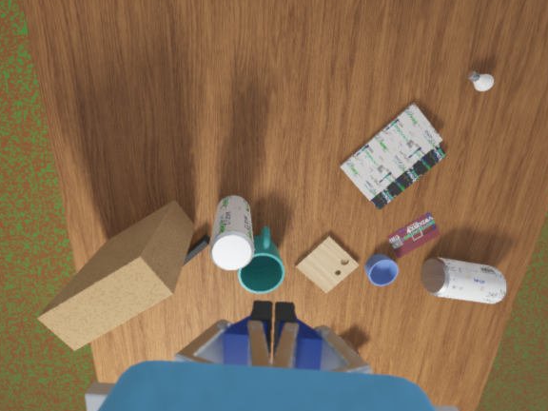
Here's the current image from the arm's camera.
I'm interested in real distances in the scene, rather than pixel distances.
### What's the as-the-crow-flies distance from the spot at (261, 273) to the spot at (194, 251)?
4.6 in

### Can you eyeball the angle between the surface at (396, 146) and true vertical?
81 degrees

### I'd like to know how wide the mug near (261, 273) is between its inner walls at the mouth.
2.5 in

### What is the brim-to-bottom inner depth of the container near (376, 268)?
0.9 in

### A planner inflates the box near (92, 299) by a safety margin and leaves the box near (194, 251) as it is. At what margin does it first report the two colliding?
0.8 in

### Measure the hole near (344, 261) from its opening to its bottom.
0.2 in

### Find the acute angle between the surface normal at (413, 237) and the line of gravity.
0 degrees

